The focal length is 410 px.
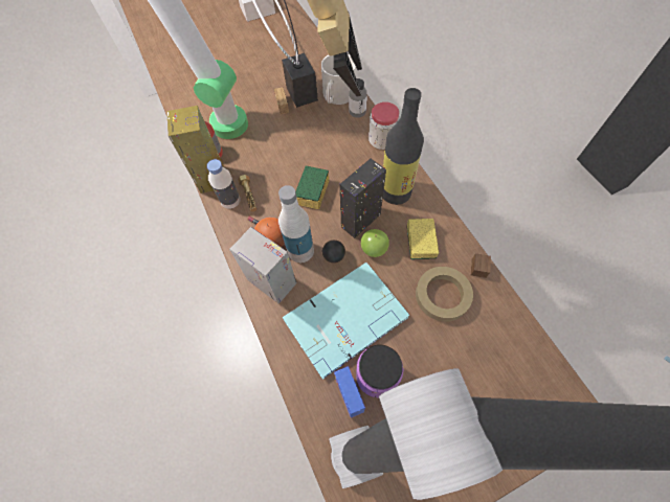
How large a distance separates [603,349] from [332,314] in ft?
3.678

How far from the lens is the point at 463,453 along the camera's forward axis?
255 millimetres

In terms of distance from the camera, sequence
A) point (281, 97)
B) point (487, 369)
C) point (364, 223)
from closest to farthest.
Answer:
1. point (487, 369)
2. point (364, 223)
3. point (281, 97)

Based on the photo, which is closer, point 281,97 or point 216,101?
point 216,101

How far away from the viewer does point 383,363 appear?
0.715m

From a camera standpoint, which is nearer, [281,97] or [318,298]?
[318,298]

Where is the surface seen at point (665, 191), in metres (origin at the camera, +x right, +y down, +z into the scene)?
(1.376, -0.247, 1.697)

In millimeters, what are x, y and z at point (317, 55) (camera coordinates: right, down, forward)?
(-52, -587, 1223)

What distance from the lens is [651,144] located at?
1.452 meters

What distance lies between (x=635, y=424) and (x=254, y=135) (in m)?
1.001

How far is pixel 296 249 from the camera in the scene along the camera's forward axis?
856 mm

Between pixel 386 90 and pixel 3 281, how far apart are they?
6.097 feet

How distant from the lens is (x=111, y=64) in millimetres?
2166

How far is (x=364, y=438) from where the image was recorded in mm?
433

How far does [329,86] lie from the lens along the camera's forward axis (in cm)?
105.3

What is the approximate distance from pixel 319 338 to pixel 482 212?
1.122 m

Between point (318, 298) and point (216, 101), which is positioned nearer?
point (318, 298)

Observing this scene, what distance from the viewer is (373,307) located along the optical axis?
0.844 m

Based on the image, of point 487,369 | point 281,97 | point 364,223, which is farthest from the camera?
point 281,97

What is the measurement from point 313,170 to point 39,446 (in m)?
1.289

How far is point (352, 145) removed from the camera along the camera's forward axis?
3.486ft

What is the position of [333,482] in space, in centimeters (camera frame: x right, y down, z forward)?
(-0.3, 41.0, 71.9)

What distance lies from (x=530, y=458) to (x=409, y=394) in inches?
3.76
